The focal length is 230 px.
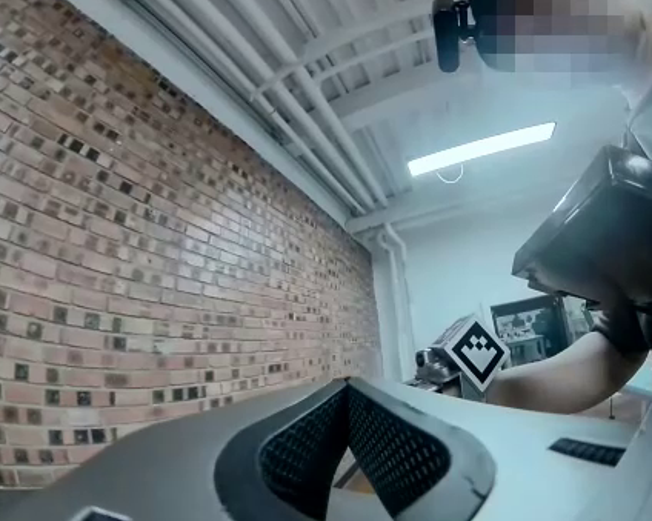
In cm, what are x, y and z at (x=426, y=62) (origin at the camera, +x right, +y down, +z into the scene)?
(73.9, -153.0, 133.5)

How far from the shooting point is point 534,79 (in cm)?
113.7

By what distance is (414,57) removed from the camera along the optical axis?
130.6 centimetres

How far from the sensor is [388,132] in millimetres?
1936

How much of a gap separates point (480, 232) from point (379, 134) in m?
1.802

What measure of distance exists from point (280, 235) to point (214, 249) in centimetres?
53.9

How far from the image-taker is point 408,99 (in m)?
1.443

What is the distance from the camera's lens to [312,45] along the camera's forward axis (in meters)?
1.197

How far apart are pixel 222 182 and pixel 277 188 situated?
1.574 ft

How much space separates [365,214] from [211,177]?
196.0cm

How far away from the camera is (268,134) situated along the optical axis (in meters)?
1.582

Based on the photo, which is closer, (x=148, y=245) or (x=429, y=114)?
(x=148, y=245)

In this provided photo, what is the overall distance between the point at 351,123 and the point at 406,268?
6.370 ft

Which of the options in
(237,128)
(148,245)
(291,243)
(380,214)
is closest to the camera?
(148,245)

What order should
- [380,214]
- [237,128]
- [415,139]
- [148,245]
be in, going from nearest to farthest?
[148,245]
[237,128]
[415,139]
[380,214]

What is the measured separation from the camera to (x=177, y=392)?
2.601 feet

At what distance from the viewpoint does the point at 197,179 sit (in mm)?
1057

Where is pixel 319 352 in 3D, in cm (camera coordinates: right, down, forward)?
(-5.9, 69.6, 168.9)

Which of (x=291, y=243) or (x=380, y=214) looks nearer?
(x=291, y=243)

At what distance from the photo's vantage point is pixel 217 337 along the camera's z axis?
3.344ft

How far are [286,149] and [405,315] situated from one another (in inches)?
90.44

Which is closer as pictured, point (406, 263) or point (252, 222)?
point (252, 222)

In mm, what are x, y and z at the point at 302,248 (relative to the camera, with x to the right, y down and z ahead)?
(-182, -93, 1758)
